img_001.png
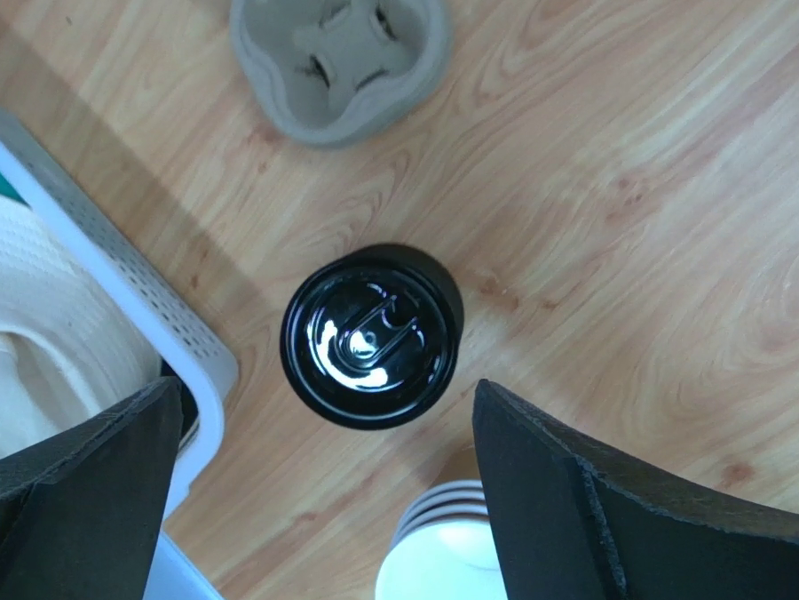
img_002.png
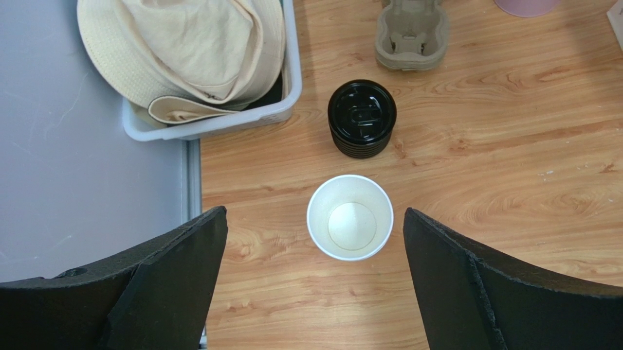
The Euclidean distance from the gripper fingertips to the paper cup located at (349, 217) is 26.7 centimetres.
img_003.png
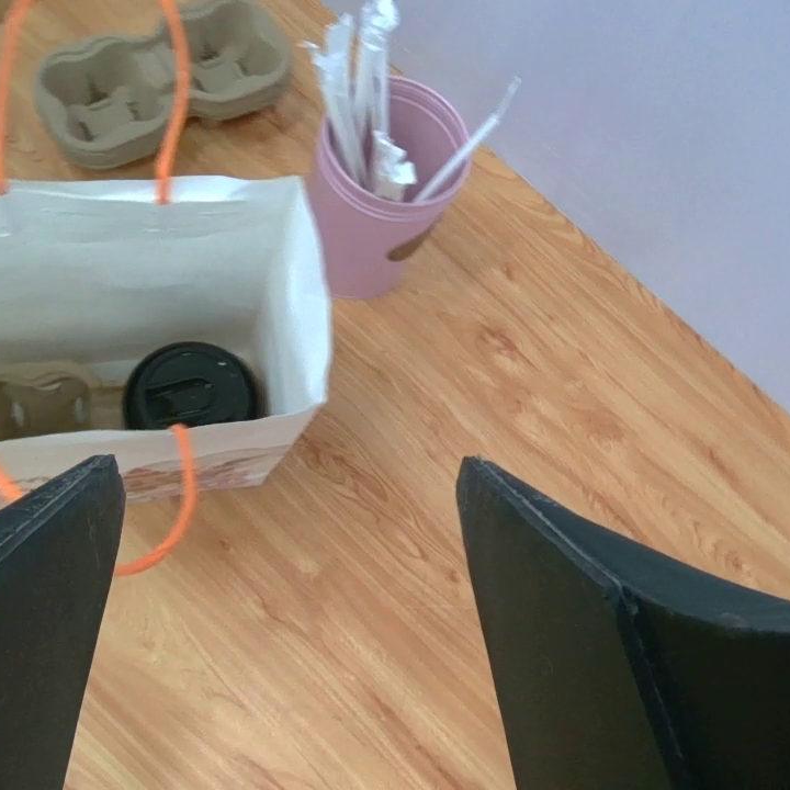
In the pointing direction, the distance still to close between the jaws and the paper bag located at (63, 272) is 21.9 centimetres.
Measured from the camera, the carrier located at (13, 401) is 48.0 centimetres away.
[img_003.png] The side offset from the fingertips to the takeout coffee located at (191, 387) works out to 6.2 centimetres to the left.
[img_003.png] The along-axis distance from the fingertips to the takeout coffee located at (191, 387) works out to 19.2 centimetres.
